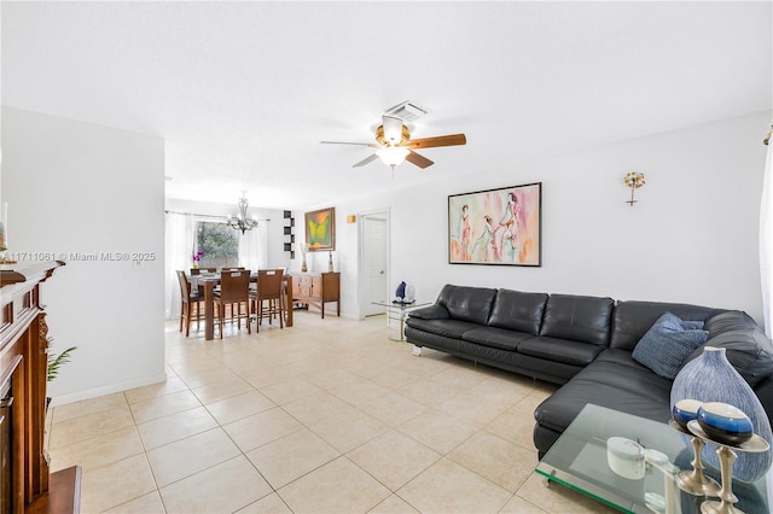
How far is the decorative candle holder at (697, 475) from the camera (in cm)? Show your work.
Edges: (693, 435), (715, 497)
Actual size ≈ 22.4 cm
Size in the image = √((715 − 693)² + (497 − 435)²) = 66 px
Focal length ≈ 330 px
Distance from the camera = focal length × actual size / size in the image = 330 × 22.4 / 66 = 112.0 cm
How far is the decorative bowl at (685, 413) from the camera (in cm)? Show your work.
Edges: (694, 399), (683, 430)
Actual size ≈ 10.5 cm
Size in the image = √((694 − 683)² + (430 − 399)²) = 33 px
Distance from the camera = focal length × actual size / size in the image = 330 × 10.5 / 33 = 105.0 cm
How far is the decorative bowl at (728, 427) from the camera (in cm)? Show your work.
Edges: (698, 424), (752, 424)
Actual size ≈ 14.7 cm
Size in the image = 752 − 698 = 54 px
Distance from the camera = focal length × actual size / size in the image = 330 × 14.7 / 54 = 89.8 cm
